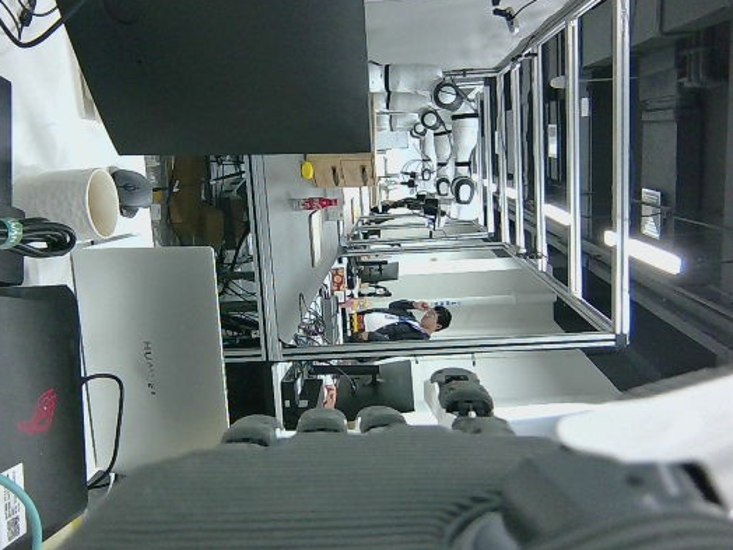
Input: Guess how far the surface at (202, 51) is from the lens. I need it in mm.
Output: It's roughly 712 millimetres from the lens.
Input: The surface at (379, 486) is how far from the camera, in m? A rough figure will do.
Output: Estimated at 0.10 metres.
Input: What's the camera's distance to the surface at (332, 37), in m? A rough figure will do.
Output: It's about 0.69 metres away.
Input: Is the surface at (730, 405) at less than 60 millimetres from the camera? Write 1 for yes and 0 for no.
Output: 0
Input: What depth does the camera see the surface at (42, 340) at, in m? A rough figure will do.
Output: The depth is 0.70 metres.
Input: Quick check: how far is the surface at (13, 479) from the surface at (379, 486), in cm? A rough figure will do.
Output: 67 centimetres
